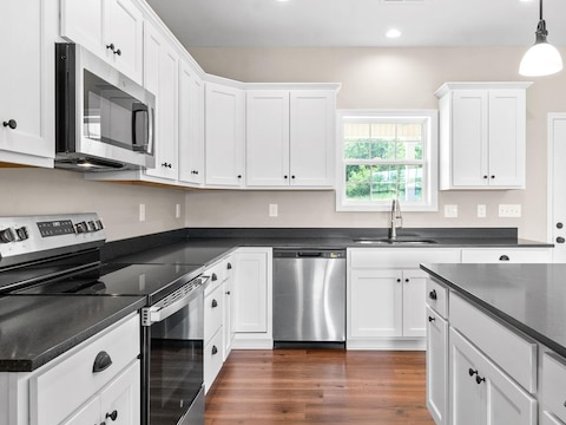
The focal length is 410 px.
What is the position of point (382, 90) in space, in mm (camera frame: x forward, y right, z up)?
(3924, 981, 1200)

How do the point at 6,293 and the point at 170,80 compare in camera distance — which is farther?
the point at 170,80

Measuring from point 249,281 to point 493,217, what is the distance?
2439 millimetres

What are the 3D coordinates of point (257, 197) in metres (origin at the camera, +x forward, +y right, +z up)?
(4.02, -0.25, 0.15)

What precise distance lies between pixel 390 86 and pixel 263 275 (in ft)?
7.21

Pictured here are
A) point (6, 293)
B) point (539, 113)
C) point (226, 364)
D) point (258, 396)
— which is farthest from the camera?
point (539, 113)

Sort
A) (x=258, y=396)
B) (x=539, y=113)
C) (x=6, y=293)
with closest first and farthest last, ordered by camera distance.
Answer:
(x=6, y=293), (x=258, y=396), (x=539, y=113)

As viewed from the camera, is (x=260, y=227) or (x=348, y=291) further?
(x=260, y=227)

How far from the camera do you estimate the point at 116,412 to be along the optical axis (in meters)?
1.30

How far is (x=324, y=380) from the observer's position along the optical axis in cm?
286

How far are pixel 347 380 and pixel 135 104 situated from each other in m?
2.23

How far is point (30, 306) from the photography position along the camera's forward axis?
141 centimetres

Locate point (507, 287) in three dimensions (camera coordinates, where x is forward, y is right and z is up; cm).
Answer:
(162, 91, -30)

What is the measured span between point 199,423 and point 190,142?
194 cm

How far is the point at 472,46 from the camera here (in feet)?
12.6

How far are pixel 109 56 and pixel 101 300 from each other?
1.13 meters

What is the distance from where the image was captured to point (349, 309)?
3.41m

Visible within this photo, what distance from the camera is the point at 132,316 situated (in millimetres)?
1433

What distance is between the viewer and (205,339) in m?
2.38

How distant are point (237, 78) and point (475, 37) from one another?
2.27m

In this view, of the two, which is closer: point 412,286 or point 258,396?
point 258,396

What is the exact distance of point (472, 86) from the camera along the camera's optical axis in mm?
3519

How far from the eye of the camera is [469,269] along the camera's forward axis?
6.64 ft
